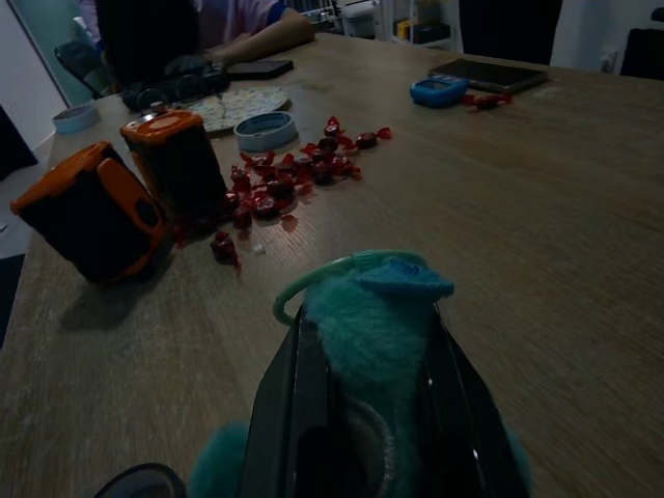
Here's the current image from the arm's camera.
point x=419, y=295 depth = 8.5 cm
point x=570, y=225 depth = 29.0 cm
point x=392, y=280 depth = 8.5 cm
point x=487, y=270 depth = 27.1 cm
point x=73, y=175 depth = 29.6 cm
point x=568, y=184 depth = 33.1 cm
